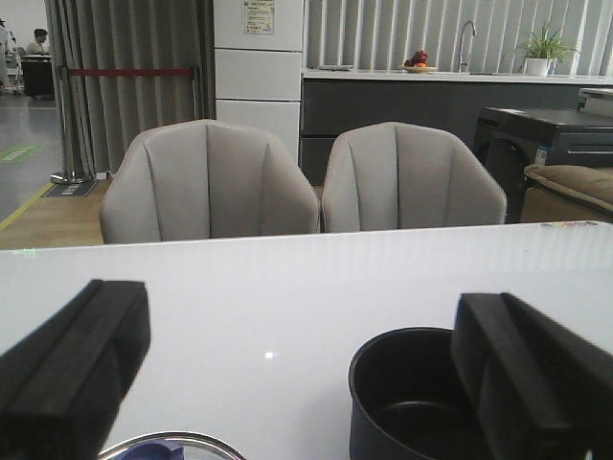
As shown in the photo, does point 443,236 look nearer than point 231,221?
Yes

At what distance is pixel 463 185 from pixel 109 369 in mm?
1252

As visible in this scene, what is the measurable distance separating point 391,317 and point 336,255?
0.214m

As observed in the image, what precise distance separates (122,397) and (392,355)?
0.415 m

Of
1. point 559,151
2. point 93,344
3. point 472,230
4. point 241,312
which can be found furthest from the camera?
point 559,151

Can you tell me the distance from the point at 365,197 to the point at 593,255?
0.537m

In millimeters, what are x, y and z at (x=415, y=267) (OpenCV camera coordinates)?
(186, 102, 811)

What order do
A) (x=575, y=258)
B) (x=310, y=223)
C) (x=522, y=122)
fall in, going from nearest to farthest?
(x=575, y=258), (x=310, y=223), (x=522, y=122)

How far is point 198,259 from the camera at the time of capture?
0.816 m

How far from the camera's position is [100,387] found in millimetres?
77

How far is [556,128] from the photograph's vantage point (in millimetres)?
1986

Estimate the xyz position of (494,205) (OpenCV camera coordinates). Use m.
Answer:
(0.476, -0.008, 1.199)

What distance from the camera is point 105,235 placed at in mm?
1032

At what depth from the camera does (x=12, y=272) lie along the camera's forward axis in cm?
74.3

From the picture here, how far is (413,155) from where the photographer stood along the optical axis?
1.288 meters

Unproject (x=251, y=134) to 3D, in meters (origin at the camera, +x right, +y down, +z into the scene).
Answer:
(-0.143, -0.189, 1.203)

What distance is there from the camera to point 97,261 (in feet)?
2.603

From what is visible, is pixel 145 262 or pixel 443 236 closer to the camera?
pixel 145 262

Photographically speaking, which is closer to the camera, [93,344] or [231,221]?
[93,344]

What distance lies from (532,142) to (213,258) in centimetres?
178.5

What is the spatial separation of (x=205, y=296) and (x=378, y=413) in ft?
1.069

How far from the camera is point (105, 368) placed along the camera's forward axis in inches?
3.11

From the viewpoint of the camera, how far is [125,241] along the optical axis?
1.045 metres
